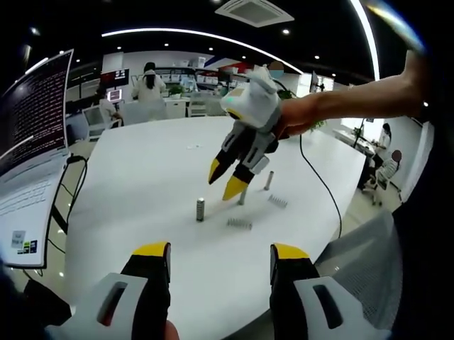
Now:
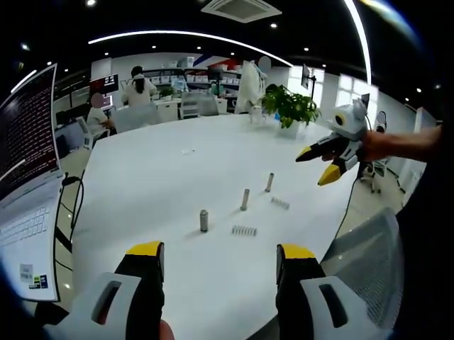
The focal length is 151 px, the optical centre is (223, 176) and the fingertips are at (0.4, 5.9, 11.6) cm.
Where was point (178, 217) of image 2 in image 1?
[175, 206]
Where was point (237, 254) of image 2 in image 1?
[230, 246]
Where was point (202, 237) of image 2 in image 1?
[198, 226]
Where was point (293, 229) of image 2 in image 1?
[289, 227]
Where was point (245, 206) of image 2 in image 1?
[243, 201]
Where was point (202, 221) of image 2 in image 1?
[198, 210]
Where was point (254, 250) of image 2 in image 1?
[249, 244]
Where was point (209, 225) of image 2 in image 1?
[205, 215]
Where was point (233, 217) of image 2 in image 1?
[230, 210]
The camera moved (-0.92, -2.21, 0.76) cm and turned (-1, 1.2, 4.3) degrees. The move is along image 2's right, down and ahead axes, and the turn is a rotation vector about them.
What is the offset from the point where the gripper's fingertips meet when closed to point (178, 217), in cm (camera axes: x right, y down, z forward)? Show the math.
Match in image 1: (175, 206)
Lens distortion: too large to triangulate
Estimated depth ~ 32.3 cm
Right of the camera ~ -10.2 cm
Down from the camera ~ 9.4 cm
Offset = (right, down, depth) - fingertips = (-10.2, 9.4, 32.3) - (0.4, 5.9, 11.6) = (-10.6, 3.5, 20.7) cm
Between the fingers? no
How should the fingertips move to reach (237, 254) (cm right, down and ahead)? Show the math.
Match in image 1: (230, 246)
Lens distortion: too large to triangulate
Estimated depth ~ 25.7 cm
Right of the camera ~ 2.7 cm
Down from the camera ~ 14.8 cm
Offset = (right, down, depth) - fingertips = (2.7, 14.8, 25.7) - (0.4, 5.9, 11.6) = (2.3, 8.9, 14.1) cm
Between the fingers? no
